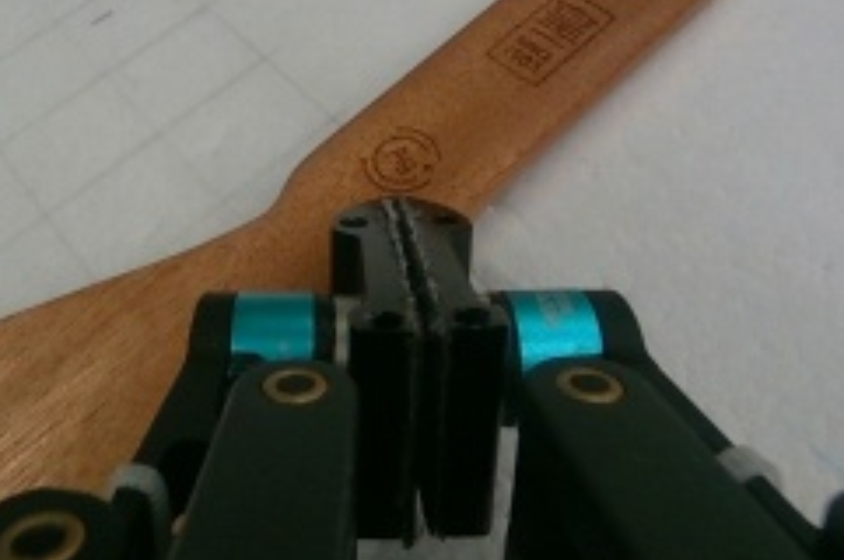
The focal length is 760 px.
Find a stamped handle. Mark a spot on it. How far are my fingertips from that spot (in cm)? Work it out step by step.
Where the fingertips would meet: pixel (375, 281), depth ≈ 11.2 cm
Stamped handle: pixel (460, 124), depth ≈ 10.8 cm
Forward = object depth − fingertip depth = 10.8 − 11.2 = -0.4 cm
Right of the fingertips ≈ 1.2 cm
Down from the fingertips ≈ -2.3 cm
Distance = √(forward² + right² + down²) = √((-0.4)² + 1.2² + (-2.3)²) = 2.6 cm
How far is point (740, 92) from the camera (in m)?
0.123
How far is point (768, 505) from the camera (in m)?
0.058
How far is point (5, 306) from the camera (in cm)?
12.2
